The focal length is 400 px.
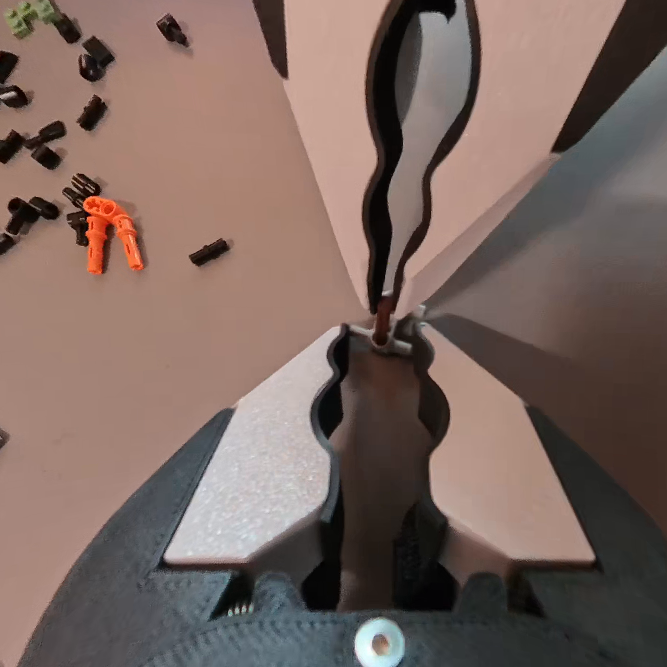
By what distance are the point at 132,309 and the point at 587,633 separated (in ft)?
0.606

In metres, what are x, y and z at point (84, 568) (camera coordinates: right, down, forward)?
(-0.038, 0.037, 0.064)

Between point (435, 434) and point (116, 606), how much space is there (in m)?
0.073

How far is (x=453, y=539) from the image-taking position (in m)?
0.063

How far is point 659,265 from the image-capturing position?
0.453 feet

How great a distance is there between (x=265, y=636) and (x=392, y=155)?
0.097 metres

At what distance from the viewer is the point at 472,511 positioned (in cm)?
6.4

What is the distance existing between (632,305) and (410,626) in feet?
0.473

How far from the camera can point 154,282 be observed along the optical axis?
0.183 metres

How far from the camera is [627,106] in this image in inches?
6.27

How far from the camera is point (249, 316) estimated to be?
0.169m

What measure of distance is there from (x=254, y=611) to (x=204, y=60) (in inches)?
9.27

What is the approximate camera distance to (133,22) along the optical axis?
0.229m

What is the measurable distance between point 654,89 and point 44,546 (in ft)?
0.993

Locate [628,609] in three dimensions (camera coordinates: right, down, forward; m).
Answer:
(0.042, 0.039, 0.048)

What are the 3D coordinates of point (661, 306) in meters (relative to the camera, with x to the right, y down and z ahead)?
(0.122, -0.010, 0.134)

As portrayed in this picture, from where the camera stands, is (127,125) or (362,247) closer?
(362,247)

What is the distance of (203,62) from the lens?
0.698 ft

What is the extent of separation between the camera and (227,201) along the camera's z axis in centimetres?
18.7
